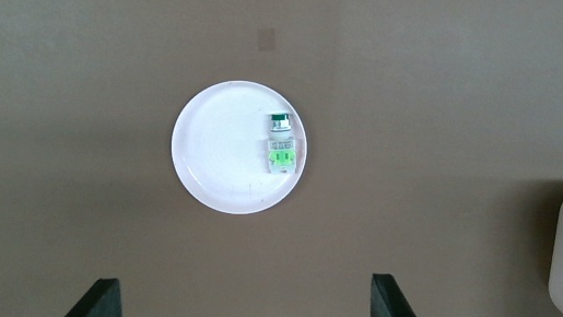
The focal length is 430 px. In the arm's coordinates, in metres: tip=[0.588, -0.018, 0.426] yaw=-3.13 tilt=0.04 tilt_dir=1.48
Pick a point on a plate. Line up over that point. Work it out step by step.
Plate: at (222, 126)
Going straight down, the gripper lands at: (269, 133)
Offset right in the picture ≈ -0.066 m
Offset up in the picture ≈ 0.008 m
Picture right, in the arm's axes = (cos(yaw), sin(yaw)) = (cos(-3.13), sin(-3.13)) = (-1.000, -0.012)
Picture up, in the arm's axes = (-sin(yaw), cos(yaw)) = (0.012, -1.000)
Move = offset right × picture right + offset up × picture up = -0.066 × (-1.000, -0.012) + 0.008 × (0.012, -1.000) = (0.066, -0.007) m
New position = tip + move = (0.588, -0.018) + (0.066, -0.007) = (0.654, -0.025) m
Distance to move = √(0.066² + (-0.007)²) = 0.066 m
Lined up to begin with (within 0.02 m)? 0.066 ≥ 0.02, so no
